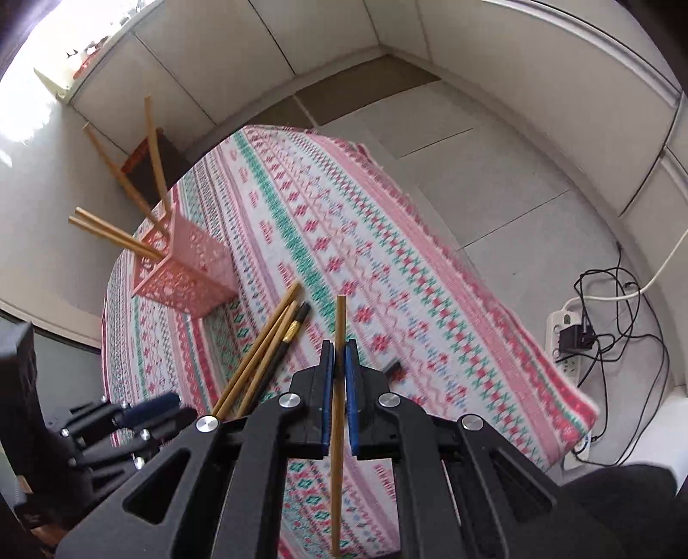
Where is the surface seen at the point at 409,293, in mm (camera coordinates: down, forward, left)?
(7, 212, -57)

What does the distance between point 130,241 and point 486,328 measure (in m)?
0.352

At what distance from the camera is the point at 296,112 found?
85.6cm

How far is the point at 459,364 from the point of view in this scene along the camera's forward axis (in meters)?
0.178

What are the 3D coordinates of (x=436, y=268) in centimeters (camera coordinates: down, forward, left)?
(-1.4, 21.1, -8.1)

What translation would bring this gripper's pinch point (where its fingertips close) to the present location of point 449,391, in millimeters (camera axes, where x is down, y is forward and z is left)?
(43, 44, -80)

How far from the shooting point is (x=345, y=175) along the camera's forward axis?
28.5 cm

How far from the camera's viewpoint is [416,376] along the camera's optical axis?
7.38 inches

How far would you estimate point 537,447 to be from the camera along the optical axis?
12.8cm

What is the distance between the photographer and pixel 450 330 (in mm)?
189

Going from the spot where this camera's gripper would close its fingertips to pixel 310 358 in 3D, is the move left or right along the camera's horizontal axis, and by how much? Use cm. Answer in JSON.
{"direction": "left", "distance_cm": 2.6}

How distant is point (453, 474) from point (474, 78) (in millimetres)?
826

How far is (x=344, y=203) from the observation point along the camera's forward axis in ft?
0.885

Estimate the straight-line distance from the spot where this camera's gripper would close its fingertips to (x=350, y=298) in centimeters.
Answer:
10.4

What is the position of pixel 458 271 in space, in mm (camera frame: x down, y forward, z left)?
(-11, 207, -100)

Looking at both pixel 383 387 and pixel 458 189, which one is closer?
pixel 383 387

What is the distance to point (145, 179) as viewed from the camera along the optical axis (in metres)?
0.709

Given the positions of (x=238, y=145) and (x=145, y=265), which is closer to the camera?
(x=145, y=265)

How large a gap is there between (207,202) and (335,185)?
22.2 cm

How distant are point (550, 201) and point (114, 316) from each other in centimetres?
95.4

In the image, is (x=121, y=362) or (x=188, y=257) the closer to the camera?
(x=188, y=257)

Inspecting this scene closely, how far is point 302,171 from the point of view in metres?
0.315

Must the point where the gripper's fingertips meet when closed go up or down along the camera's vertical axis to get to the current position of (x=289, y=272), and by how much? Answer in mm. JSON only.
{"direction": "up", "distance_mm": 48}

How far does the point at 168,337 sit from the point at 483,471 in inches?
14.61

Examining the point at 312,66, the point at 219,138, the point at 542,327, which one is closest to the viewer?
the point at 542,327

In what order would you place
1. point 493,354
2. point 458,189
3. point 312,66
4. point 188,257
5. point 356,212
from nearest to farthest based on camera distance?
point 493,354
point 188,257
point 356,212
point 458,189
point 312,66

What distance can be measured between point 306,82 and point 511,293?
3.632 ft
